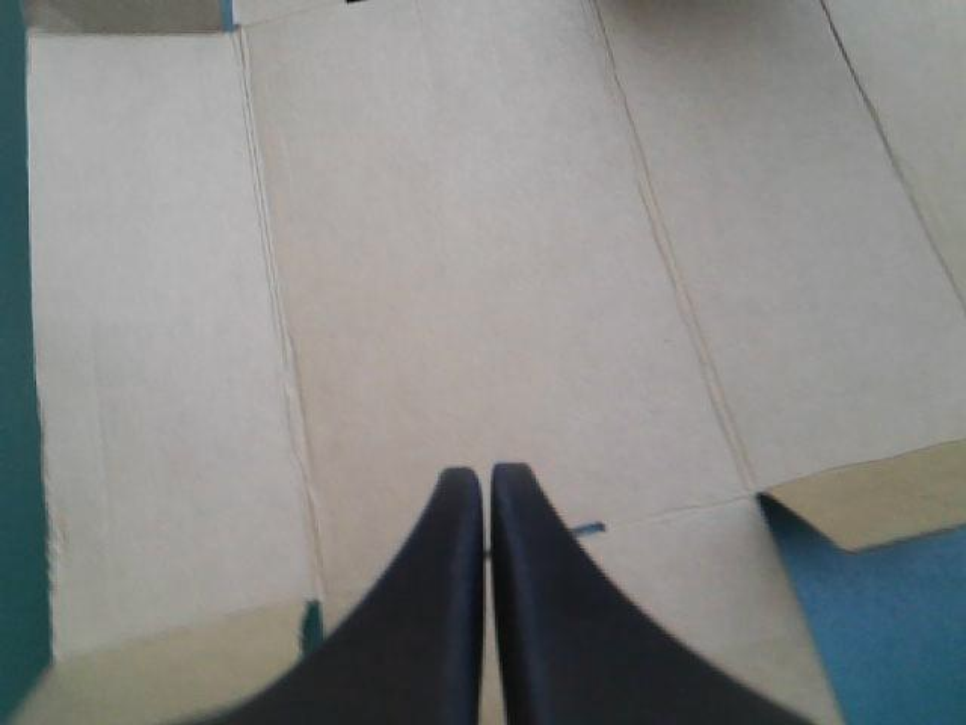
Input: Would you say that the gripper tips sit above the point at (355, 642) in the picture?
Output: Yes.
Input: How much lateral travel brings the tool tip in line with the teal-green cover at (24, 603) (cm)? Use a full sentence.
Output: The arm's lateral step to align the jaws with the teal-green cover at (24, 603) is 18.6 cm to the left.
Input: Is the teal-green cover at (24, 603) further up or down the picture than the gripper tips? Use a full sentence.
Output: The teal-green cover at (24, 603) is further down in the picture.
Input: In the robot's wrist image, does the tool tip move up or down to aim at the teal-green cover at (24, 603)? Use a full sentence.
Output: From the wrist cam's viewpoint, getting the tool on the teal-green cover at (24, 603) means going down.
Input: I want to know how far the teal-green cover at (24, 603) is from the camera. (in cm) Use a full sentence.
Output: In camera coordinates, the teal-green cover at (24, 603) has a depth of 31.0 cm.
